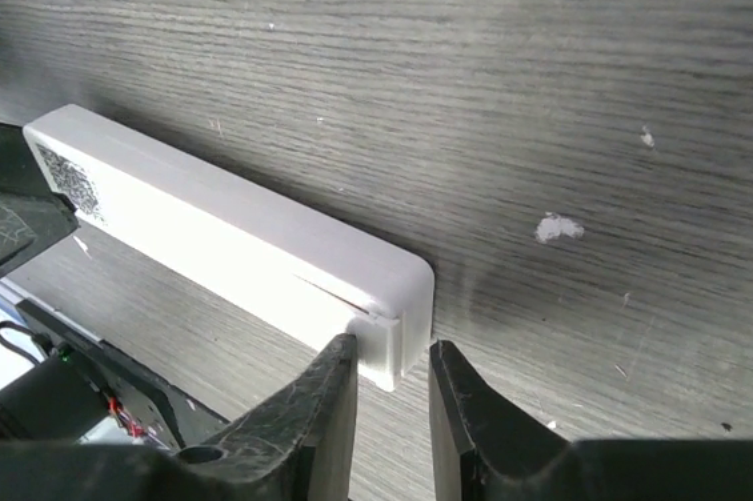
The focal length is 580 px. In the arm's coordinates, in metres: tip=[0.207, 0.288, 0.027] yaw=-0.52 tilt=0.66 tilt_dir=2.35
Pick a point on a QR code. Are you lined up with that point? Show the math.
QR code: at (69, 176)
Spot straight below the gripper: (392, 347)
Offset right in the picture ≈ -0.124 m
Offset up in the picture ≈ 0.012 m
Picture right, in the arm's axes = (cos(yaw), sin(yaw)) = (cos(-0.52), sin(-0.52)) = (0.868, -0.497)
Picture up, in the arm's axes = (-sin(yaw), cos(yaw)) = (0.497, 0.868)
Move = offset right · picture right + offset up · picture up = -0.124 · (0.868, -0.497) + 0.012 · (0.497, 0.868) = (-0.102, 0.072) m
Goal = tip + move = (0.207, 0.288) + (-0.102, 0.072) = (0.105, 0.360) m
Distance to move = √((-0.102)² + 0.072²) = 0.125 m
Lined up (within 0.02 m)? 0.125 ≥ 0.02, so no
